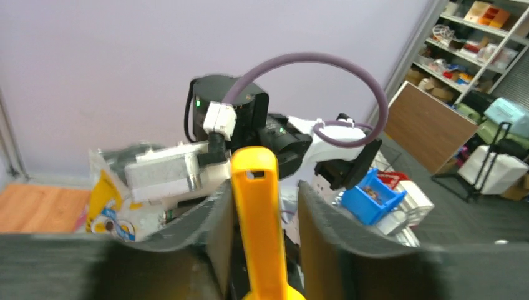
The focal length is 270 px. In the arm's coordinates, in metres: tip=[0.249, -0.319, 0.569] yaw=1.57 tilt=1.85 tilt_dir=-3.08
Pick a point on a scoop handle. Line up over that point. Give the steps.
Scoop handle: pixel (259, 230)
Where the gripper would land: (235, 288)
Gap right in the picture ≈ -0.002 m
Gap up in the picture ≈ -0.027 m, after correcting for the viewing angle (in raw pixels, the point is above the landing spot)
Picture right, in the arm's axes = (cos(yaw), sin(yaw)) = (cos(1.57), sin(1.57)) = (0.001, 1.000)
Picture up, in the arm's axes = (-sin(yaw), cos(yaw)) = (-1.000, 0.001)
Move = gap right × picture right + gap up × picture up = -0.002 × (0.001, 1.000) + (-0.027) × (-1.000, 0.001) = (0.027, -0.002) m
Goal = tip + move = (0.249, -0.319) + (0.027, -0.002) = (0.276, -0.321) m
Length of the move = √(0.027² + (-0.002)²) = 0.027 m
Lined up already (within 0.02 m)? 0.027 ≥ 0.02, so no
